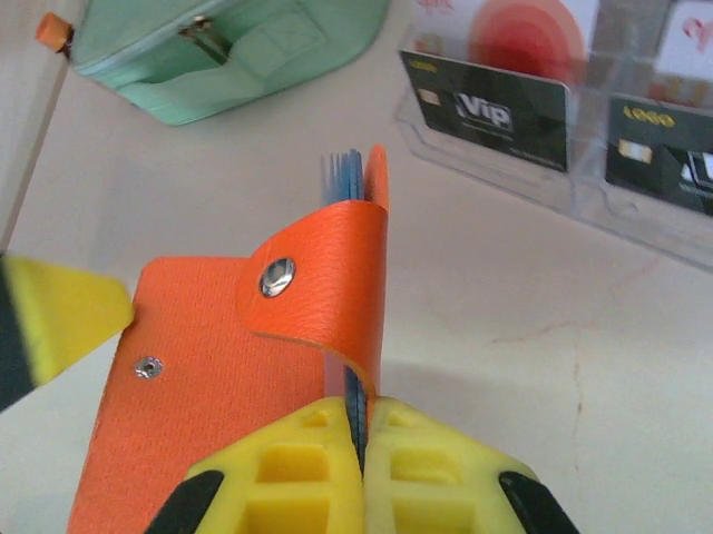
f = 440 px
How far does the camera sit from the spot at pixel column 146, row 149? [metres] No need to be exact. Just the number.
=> 0.43
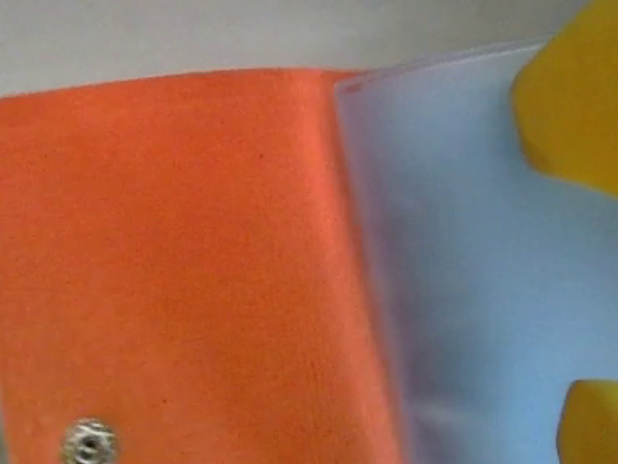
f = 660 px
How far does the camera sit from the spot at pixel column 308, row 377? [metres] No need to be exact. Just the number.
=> 0.11
